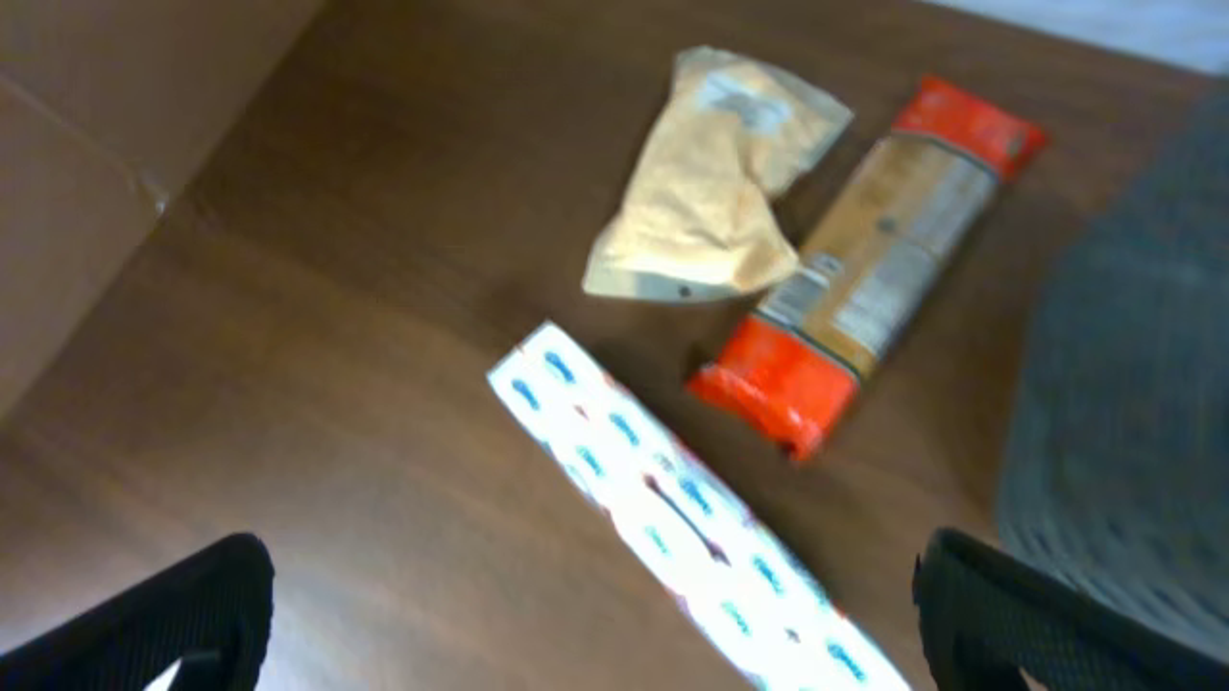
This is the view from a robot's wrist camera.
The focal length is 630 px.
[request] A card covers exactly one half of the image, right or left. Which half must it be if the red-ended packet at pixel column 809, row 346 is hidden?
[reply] right
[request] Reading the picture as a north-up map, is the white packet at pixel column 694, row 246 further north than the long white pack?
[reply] yes
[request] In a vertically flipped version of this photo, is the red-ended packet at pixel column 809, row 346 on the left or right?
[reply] right
